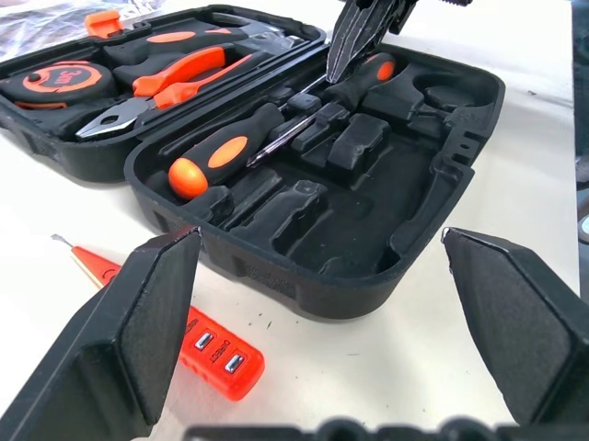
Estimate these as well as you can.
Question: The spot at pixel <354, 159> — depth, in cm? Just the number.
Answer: 19.4

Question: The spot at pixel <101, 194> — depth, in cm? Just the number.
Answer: 20.3

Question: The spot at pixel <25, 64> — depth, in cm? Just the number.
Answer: 25.0

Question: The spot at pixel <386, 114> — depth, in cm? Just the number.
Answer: 23.6

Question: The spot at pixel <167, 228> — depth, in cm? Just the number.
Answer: 16.6

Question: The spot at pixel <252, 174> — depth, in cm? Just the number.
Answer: 19.3

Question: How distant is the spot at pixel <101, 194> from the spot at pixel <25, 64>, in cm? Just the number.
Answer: 13.3

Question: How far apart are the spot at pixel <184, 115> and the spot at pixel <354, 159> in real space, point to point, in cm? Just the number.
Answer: 10.0

